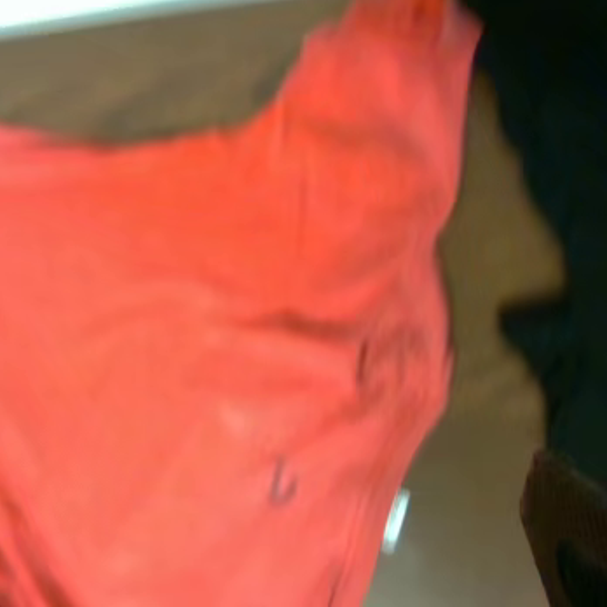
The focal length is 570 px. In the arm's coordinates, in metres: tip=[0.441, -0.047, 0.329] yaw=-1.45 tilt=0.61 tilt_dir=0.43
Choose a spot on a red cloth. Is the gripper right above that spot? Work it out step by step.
Red cloth: at (133, 321)
Where the gripper would land: (335, 405)
Gap right in the picture ~ -0.162 m
Gap up in the picture ~ 0.065 m
Picture right, in the arm's axes = (cos(yaw), sin(yaw)) = (cos(-1.45), sin(-1.45)) = (0.121, -0.993)
Picture up, in the arm's axes = (-sin(yaw), cos(yaw)) = (0.993, 0.121)
Move = gap right * picture right + gap up * picture up = -0.162 * (0.121, -0.993) + 0.065 * (0.993, 0.121) = (0.045, 0.169) m
New position = tip + move = (0.441, -0.047) + (0.045, 0.169) = (0.486, 0.122) m
Distance to move = sqrt(0.045**2 + 0.169**2) = 0.175 m
Lined up (within 0.02 m)? 0.175 >= 0.02, so no
